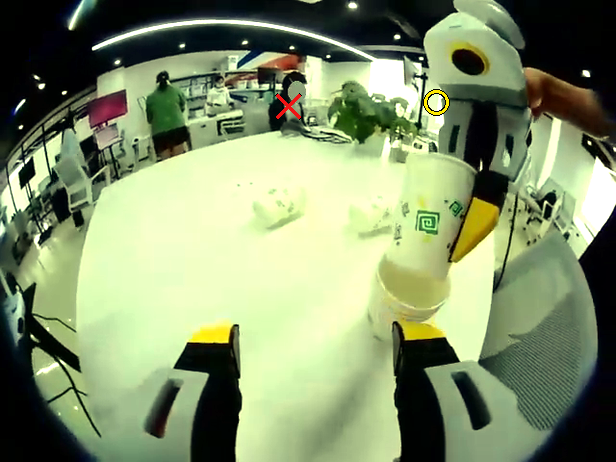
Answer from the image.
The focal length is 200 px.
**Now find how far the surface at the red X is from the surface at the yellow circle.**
4.468m.

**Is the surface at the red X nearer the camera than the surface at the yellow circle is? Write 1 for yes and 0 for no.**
1

